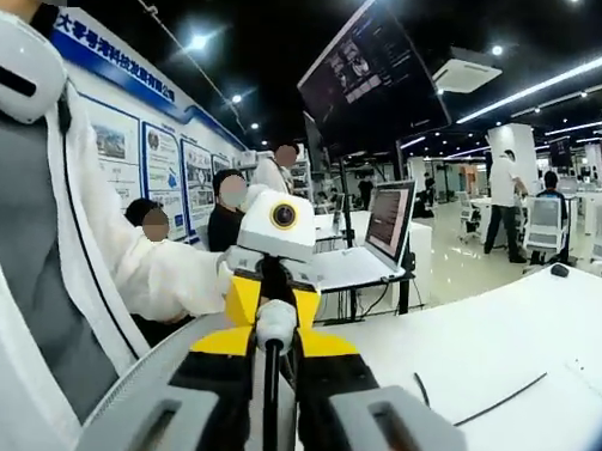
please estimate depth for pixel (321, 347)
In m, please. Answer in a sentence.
Pixel (321, 347) appears at a camera distance of 0.092m.
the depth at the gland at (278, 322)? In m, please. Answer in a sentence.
The camera depth at the gland at (278, 322) is 0.120m.
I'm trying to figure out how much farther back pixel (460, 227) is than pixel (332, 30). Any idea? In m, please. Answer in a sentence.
Depth-wise, pixel (460, 227) exceeds pixel (332, 30) by 2.124m.
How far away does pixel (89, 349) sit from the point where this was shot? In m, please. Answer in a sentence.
In camera coordinates, pixel (89, 349) has a depth of 0.155m.
